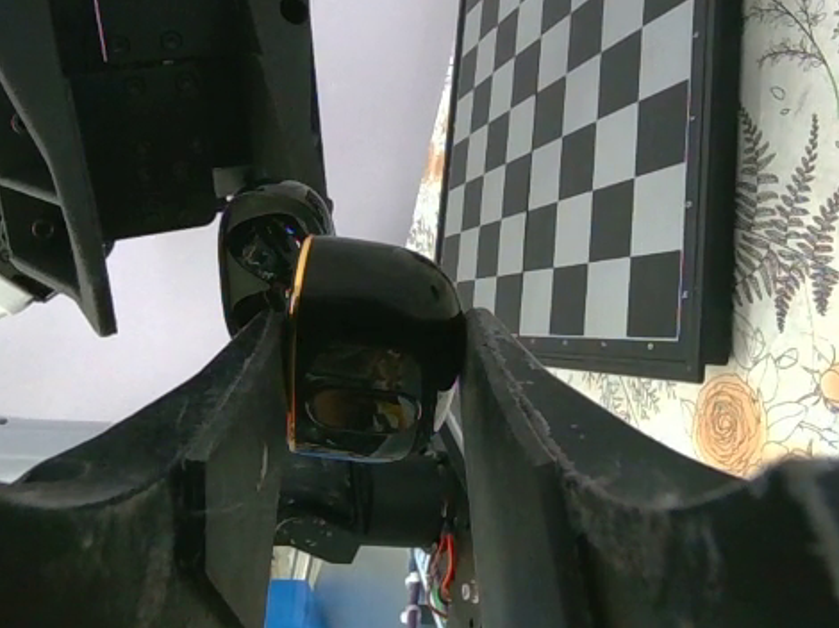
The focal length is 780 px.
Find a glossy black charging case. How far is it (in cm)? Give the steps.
Position in the image: (372, 318)
Edges: (364, 460), (384, 245)
Size in pixels = sqrt((384 - 364)^2 + (460 - 245)^2) = 216 px
True size ≈ 3.9 cm
Depth = focal length * true size / size in pixels = 780 * 3.9 / 216 = 14.1 cm
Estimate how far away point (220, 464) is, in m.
0.081
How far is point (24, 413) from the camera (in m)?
0.786
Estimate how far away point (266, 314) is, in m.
0.137
